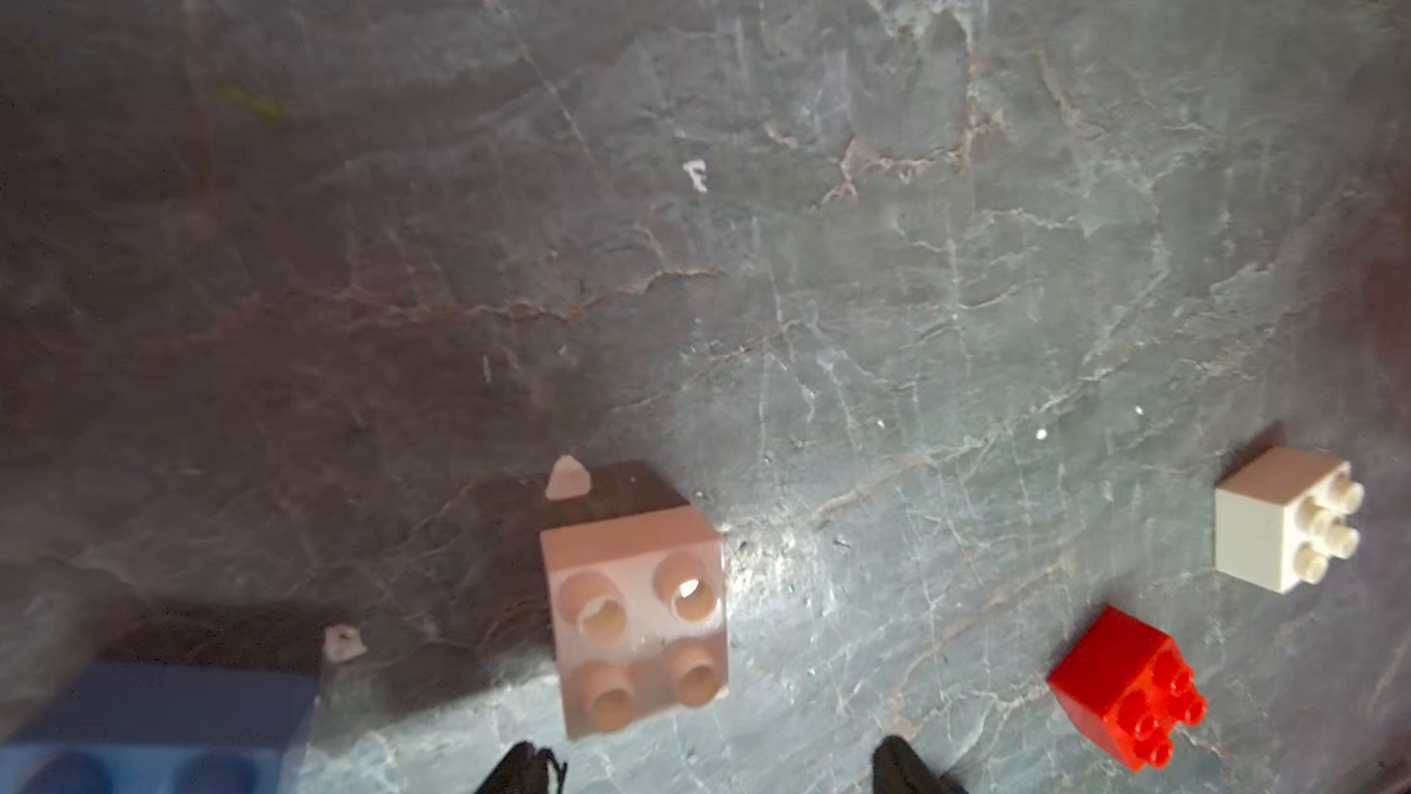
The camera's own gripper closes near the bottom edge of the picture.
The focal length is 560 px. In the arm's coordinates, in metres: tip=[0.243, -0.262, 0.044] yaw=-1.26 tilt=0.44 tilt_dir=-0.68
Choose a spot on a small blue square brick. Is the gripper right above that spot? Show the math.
Small blue square brick: pixel (139, 784)
Spot straight below the gripper: (656, 661)
Offset right in the picture ≈ -0.080 m
Offset up in the picture ≈ 0.011 m (measured parallel to the ground, though from here the point appears below the landing spot)
Picture right, in the arm's axes = (cos(yaw), sin(yaw)) = (cos(-1.26), sin(-1.26)) = (0.306, -0.952)
Picture up, in the arm's axes = (-sin(yaw), cos(yaw)) = (0.952, 0.306)
Move = offset right × picture right + offset up × picture up = -0.080 × (0.306, -0.952) + 0.011 × (0.952, 0.306) = (-0.014, 0.080) m
New position = tip + move = (0.243, -0.262) + (-0.014, 0.080) = (0.229, -0.182) m
Distance to move = √((-0.014)² + 0.080²) = 0.081 m
Lined up (within 0.02 m)? 0.081 ≥ 0.02, so no
